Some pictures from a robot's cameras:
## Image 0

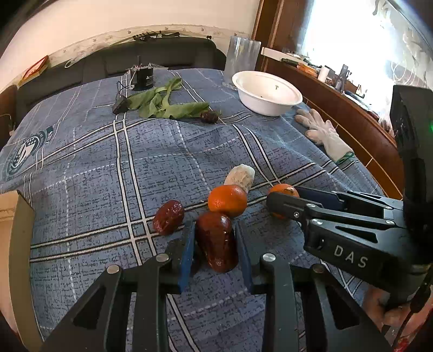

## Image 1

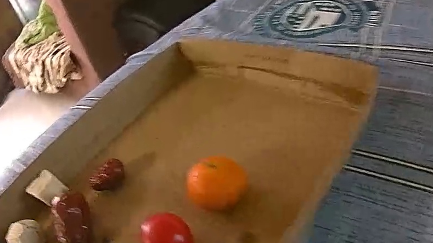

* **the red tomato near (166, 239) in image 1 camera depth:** 7 in
